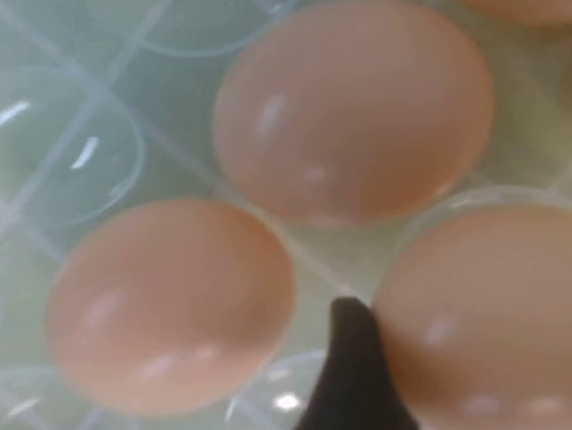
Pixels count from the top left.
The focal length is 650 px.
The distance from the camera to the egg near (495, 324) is 104 millimeters.
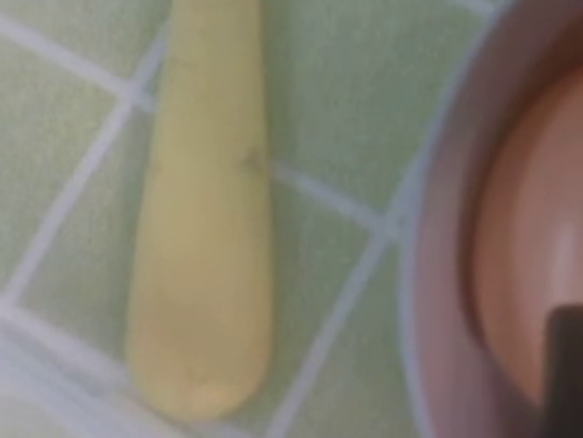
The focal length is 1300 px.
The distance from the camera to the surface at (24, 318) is 214 millimeters.
